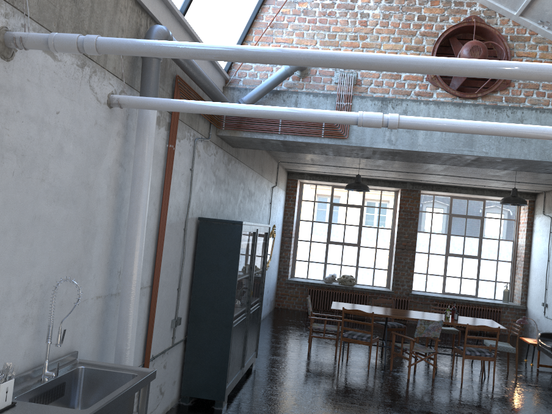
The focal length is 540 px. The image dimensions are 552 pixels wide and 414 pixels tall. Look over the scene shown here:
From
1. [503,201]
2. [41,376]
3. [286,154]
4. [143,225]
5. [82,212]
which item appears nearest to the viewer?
[41,376]

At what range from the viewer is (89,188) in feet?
13.0

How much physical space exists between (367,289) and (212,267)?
9120 millimetres

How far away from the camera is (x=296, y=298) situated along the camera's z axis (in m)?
15.4

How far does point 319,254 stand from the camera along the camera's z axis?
16.1m

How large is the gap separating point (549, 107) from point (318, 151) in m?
3.07

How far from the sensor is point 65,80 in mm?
3514

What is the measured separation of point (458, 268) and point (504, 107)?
9.56 metres

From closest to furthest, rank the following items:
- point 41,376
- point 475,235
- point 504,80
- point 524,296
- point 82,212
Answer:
1. point 41,376
2. point 82,212
3. point 504,80
4. point 524,296
5. point 475,235

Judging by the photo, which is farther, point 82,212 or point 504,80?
point 504,80

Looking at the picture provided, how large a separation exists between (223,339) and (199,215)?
157 cm

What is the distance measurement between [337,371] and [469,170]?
17.7ft

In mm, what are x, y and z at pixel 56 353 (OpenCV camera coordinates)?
(-1502, 1005, 3738)

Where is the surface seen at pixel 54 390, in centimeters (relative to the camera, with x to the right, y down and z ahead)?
(-142, 117, 349)

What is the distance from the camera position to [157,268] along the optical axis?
545 centimetres

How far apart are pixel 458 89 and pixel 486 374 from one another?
5402mm

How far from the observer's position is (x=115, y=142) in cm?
432

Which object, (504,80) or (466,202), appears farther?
(466,202)

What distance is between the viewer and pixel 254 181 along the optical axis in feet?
34.3

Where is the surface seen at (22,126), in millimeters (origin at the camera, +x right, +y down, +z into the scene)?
(-1448, -460, 3125)

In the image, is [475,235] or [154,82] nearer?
[154,82]

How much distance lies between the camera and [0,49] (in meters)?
2.87

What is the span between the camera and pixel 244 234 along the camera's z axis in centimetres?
701
